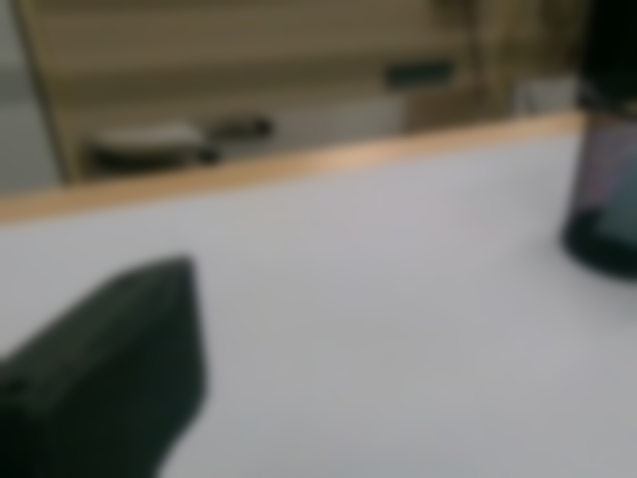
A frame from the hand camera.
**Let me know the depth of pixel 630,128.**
About 0.28 metres.

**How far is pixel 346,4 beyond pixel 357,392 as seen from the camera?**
It's 1.19 metres deeper.

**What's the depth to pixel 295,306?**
0.31 metres or so.

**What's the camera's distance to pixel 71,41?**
About 1.31 metres from the camera.

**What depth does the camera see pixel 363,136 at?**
2.20 metres or so.

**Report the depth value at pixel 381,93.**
Estimated at 1.60 metres.

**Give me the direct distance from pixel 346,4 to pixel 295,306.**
Roughly 1.29 metres.

